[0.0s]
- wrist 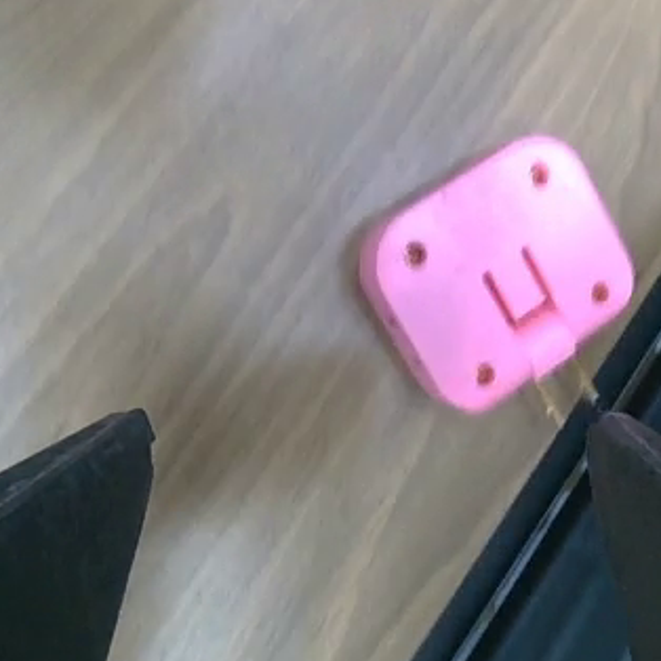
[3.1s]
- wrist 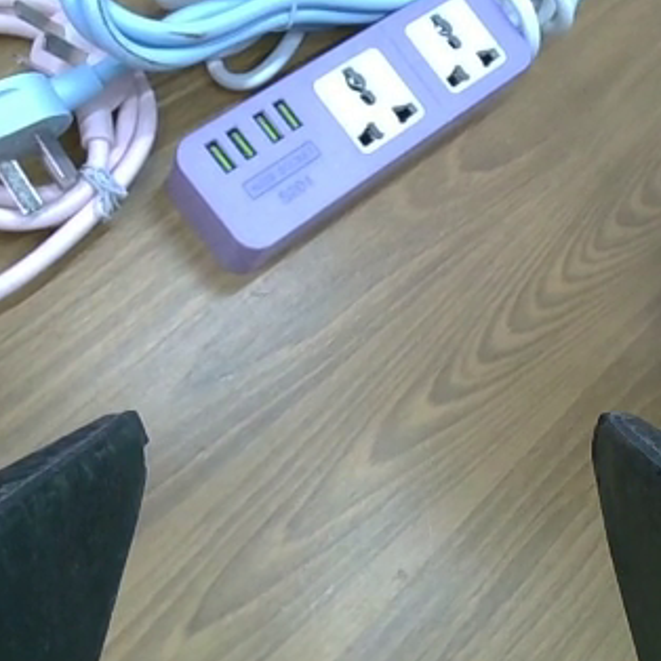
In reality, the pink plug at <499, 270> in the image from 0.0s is 7 cm wide.
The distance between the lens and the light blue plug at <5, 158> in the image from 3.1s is 26 cm.
